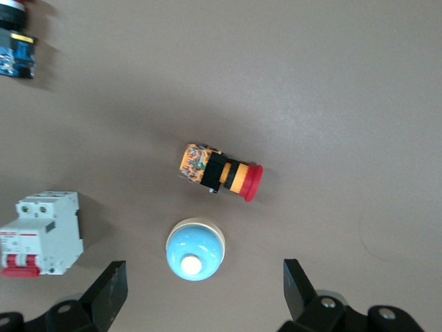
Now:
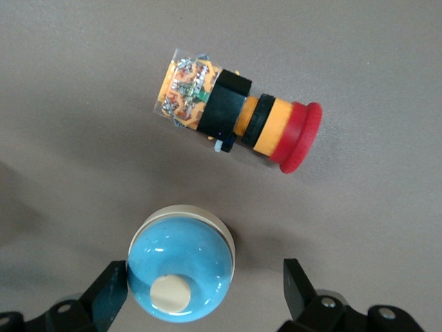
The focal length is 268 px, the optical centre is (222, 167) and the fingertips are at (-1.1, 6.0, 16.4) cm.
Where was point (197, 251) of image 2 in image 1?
[203, 243]
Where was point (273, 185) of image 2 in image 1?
[242, 206]
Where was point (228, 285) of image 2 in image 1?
[221, 260]
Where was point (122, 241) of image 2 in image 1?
[162, 239]
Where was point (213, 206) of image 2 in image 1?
[211, 218]
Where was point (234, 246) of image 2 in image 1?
[224, 239]
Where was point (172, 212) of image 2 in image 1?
[189, 223]
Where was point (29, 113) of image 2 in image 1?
[108, 174]
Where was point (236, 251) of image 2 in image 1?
[225, 242]
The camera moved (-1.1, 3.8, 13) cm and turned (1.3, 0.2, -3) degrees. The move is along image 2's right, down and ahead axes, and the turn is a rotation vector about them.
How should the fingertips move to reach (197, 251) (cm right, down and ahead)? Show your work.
Match in image 1: (203, 243)
Lens distortion: small
With the camera's turn undone = (203, 243) rotated by (-1.3, -0.2, 3) degrees = (198, 248)
Parallax in y = 248 − 251 = -3 px, too small to triangulate
Estimated depth ≈ 13.5 cm
Right of the camera = (x − centre x) × depth ÷ focal length = (197 − 222) × 13.5 ÷ 268 = -1.3 cm
Down from the camera = (y − centre y) × depth ÷ focal length = (251 − 167) × 13.5 ÷ 268 = 4.2 cm
From the fingertips = (right, down, depth) − fingertips = (-1.3, 4.2, 13.5) − (-1.1, 6.0, 16.4) = (-0.2, -1.8, -2.9) cm
Between the fingers? no
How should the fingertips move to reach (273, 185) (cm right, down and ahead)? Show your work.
Match in image 1: (242, 206)
Lens distortion: small
With the camera's turn undone = (242, 206) rotated by (-1.3, -0.2, 3) degrees = (239, 213)
Parallax in x = 239 − 273 = -34 px
Pixels from centre = 239 − 222 = 17 px
Depth = (focal length × move right − pixels from centre × move ahead) ÷ parallax = (268 × (-1.1) − 17 × 13) ÷ (-34) = (-294.8 − 221) ÷ (-34) = -515.8 ÷ (-34) = 15.2 cm
Right of the camera = (x − centre x) × depth ÷ focal length = (273 − 222) × 15.2 ÷ 268 = 2.9 cm
Down from the camera = (y − centre y) × depth ÷ focal length = (185 − 167) × 15.2 ÷ 268 = 1.0 cm
From the fingertips = (right, down, depth) − fingertips = (2.9, 1.0, 15.2) − (-1.1, 6.0, 16.4) = (4.0, -5.0, -1.2) cm
Between the fingers? no
